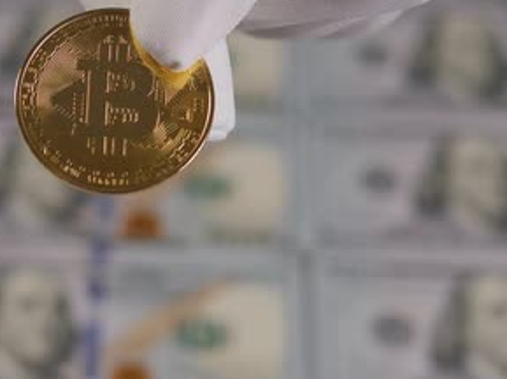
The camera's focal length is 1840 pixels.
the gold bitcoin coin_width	4 centimetres
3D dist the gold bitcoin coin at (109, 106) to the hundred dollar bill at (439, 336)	27 centimetres
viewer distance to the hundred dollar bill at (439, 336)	62 centimetres
